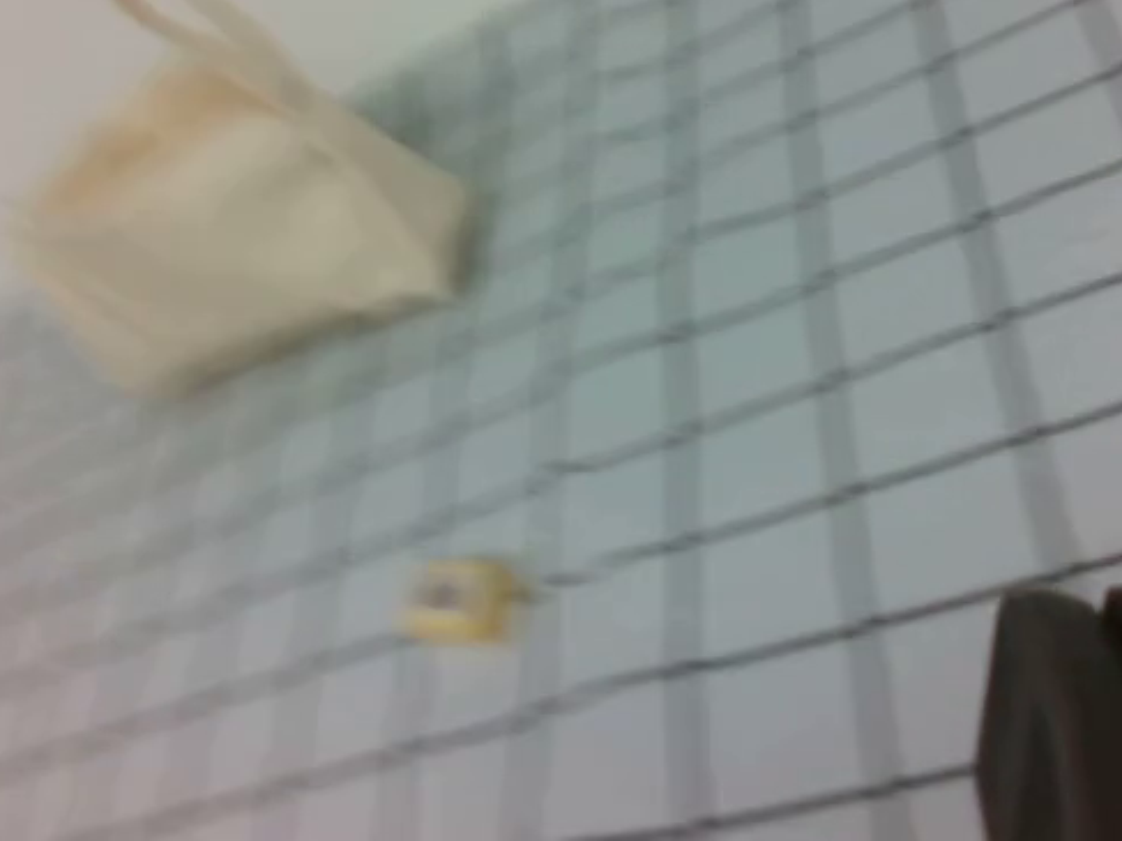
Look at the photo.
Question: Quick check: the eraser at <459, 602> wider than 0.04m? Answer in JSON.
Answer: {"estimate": false}

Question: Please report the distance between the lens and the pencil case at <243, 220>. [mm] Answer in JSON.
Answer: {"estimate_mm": 554}

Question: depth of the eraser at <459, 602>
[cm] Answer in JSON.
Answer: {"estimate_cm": 43.3}

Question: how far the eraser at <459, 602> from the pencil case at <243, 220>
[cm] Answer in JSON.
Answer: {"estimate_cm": 19.8}

